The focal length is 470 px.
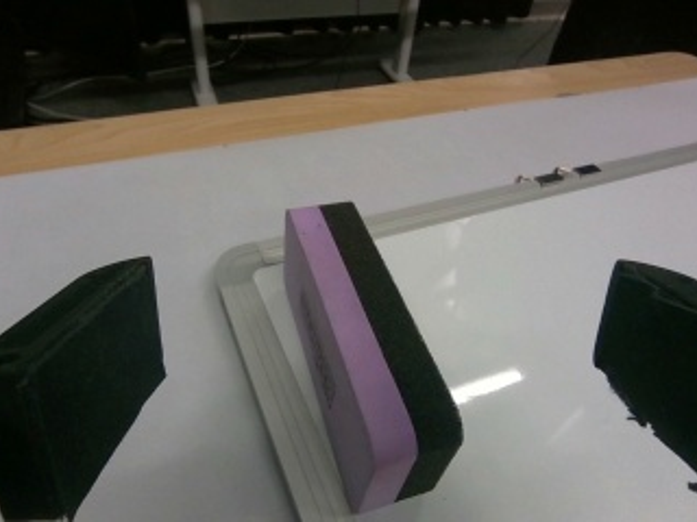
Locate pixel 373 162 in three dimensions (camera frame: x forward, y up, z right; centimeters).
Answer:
(32.7, 6.8, 1.7)

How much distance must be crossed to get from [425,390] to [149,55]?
195.3 cm

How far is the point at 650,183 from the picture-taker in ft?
1.05

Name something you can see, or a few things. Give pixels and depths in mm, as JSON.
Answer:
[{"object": "eraser", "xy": [367, 353], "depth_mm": 145}]

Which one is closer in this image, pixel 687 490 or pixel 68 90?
pixel 687 490

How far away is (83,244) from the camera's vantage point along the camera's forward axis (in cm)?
24.8

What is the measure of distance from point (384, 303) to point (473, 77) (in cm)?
40.5

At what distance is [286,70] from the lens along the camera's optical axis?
72.36 inches

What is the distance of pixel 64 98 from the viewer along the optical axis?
1.55m

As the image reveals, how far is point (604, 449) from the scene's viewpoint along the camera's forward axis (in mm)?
186

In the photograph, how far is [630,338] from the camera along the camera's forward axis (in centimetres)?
8.5

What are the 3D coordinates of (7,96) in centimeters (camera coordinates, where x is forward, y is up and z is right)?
(128.9, 46.3, -95.8)

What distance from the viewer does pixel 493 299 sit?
0.772 feet

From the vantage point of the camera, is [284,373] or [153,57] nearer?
[284,373]

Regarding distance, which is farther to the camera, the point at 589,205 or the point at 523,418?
the point at 589,205

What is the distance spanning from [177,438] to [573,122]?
1.231ft

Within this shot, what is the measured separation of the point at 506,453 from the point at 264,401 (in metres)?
0.10

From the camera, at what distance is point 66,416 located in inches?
2.49
